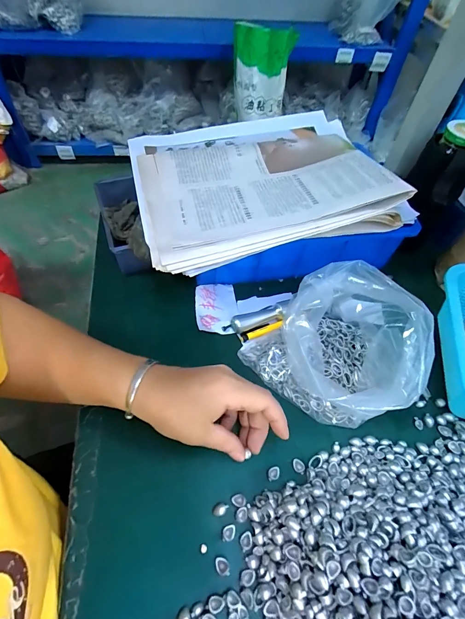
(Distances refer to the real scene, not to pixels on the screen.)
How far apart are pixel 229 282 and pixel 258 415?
0.628 ft

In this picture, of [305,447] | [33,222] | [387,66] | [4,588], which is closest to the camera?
[4,588]

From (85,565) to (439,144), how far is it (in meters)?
0.56

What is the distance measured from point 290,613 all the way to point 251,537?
2.10 inches

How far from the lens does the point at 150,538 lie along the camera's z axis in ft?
0.87

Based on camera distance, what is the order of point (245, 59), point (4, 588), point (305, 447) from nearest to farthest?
1. point (4, 588)
2. point (305, 447)
3. point (245, 59)

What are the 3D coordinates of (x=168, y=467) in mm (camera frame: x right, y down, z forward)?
(-59, 145, 294)

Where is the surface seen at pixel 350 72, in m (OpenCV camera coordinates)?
(0.582, -1.171, 1.578)

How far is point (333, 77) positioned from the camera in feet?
4.66

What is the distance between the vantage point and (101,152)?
68.71 inches

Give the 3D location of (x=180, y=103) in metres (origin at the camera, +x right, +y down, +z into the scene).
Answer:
(-0.251, -1.002, 1.548)

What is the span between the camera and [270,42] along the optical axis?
1114 mm

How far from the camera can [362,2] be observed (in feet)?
4.05

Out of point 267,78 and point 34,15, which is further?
point 34,15

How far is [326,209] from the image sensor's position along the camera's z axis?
0.34m

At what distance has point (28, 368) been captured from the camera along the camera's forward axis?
10.34 inches

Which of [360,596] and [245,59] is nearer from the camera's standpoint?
[360,596]

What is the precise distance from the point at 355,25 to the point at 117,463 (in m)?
1.71

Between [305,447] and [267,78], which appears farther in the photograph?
[267,78]

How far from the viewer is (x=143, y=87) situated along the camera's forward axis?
5.129 ft

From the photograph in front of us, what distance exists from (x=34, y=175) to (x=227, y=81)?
3.911 ft

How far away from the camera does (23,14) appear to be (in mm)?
1478

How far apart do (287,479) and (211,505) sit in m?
0.07
